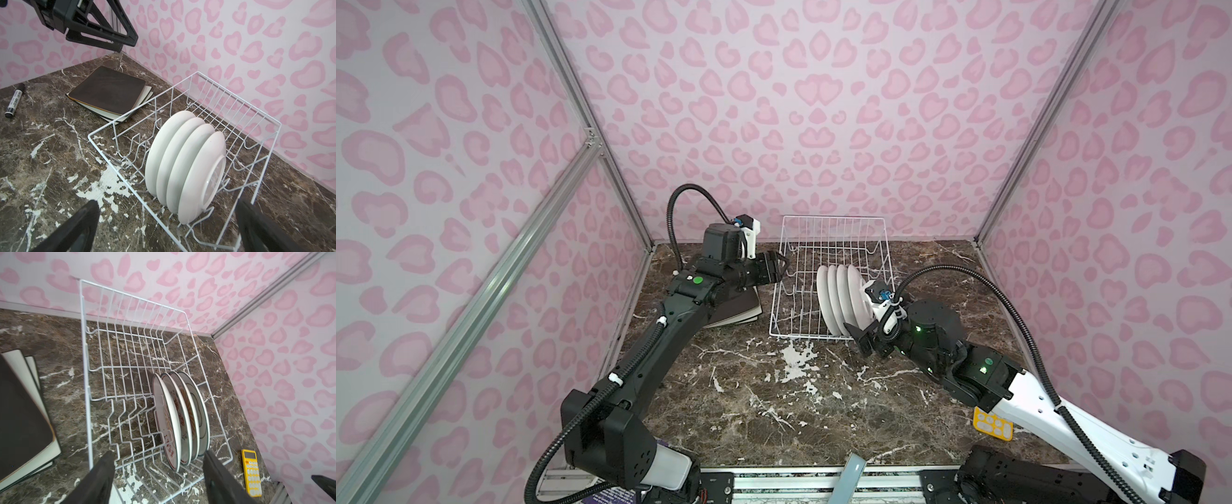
**Question:** On which side, left or right, of the fingers is the dark brown square plate @ (0, 405)?
(a) right
(b) left
**Answer:** b

